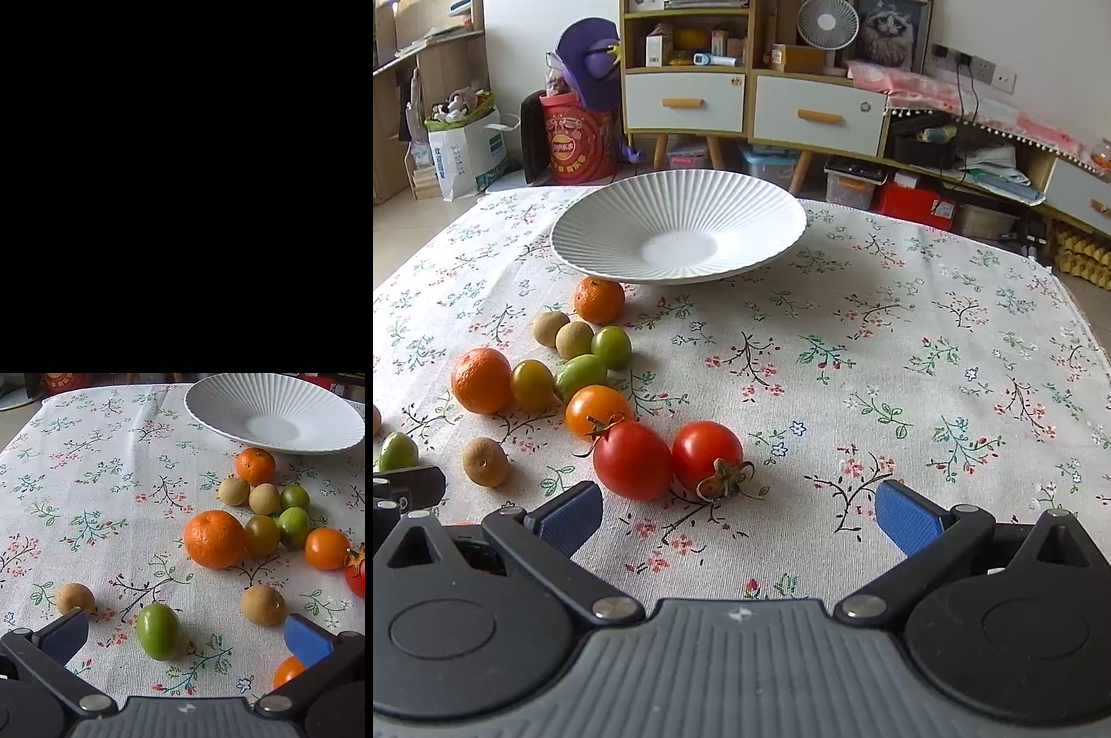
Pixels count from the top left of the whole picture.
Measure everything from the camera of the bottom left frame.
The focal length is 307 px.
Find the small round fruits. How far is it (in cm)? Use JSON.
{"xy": [263, 604], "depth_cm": 18.1}
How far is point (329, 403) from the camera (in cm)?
33.9
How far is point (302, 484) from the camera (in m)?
0.282
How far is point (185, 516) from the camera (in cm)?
25.8
